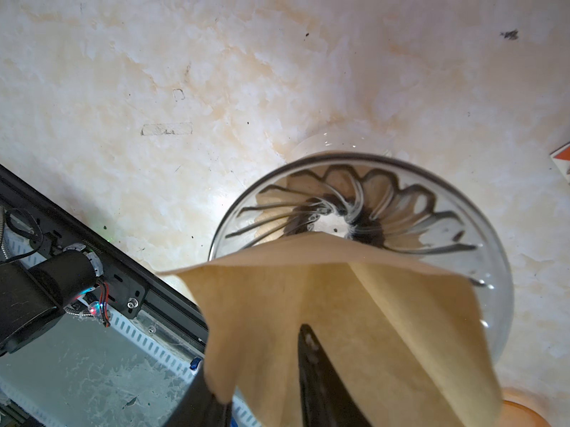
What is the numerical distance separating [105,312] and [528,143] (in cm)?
51.7

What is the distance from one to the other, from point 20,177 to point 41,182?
0.127 ft

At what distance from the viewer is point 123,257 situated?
332 millimetres

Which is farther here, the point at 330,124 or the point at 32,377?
the point at 32,377

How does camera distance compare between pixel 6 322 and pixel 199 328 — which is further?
pixel 199 328

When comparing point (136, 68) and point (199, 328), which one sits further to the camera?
point (199, 328)

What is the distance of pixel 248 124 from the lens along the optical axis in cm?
25.3

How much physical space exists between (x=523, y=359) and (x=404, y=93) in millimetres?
296

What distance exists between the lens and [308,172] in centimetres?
8.6

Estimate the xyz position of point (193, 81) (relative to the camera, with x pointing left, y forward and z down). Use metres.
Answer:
(0.100, 0.247, -0.135)

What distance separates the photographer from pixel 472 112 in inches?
8.85

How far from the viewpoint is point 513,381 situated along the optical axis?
0.980ft

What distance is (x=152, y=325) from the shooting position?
1.168 feet

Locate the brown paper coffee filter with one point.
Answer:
(357, 314)

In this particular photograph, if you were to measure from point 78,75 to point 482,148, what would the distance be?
442 mm

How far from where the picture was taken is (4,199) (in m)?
0.333

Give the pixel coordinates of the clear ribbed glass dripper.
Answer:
(394,207)

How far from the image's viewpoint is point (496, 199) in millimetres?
244

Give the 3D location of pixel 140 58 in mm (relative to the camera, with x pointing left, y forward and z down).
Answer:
(161, 247, -163)
